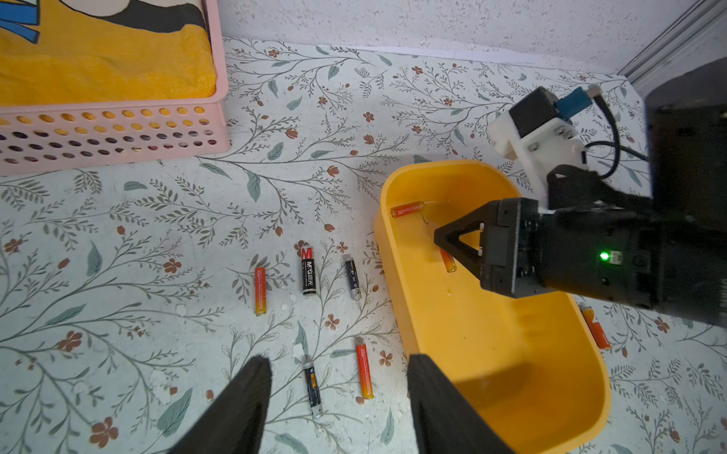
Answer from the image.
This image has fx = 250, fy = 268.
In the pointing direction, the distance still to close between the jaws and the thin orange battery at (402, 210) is 8.5 inches.
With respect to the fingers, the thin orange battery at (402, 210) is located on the right.
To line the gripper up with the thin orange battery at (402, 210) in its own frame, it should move 2.6 inches to the right and 1.4 inches down.
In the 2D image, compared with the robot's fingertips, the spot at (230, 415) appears lower.
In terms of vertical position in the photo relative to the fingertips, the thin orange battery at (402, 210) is further up.
